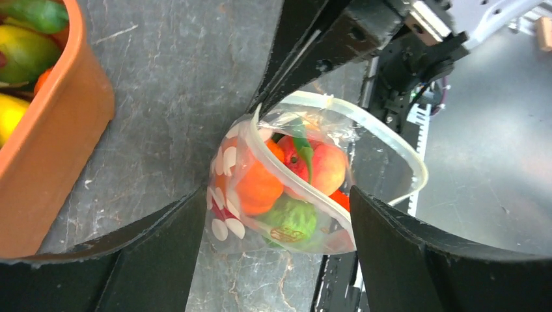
- does the gripper need to shift left to line up with the food at pixel (328, 157)
Return a boolean.
- false
- What's the remaining forward stroke to the food at pixel (328, 157)?
- Close to 93 millimeters.
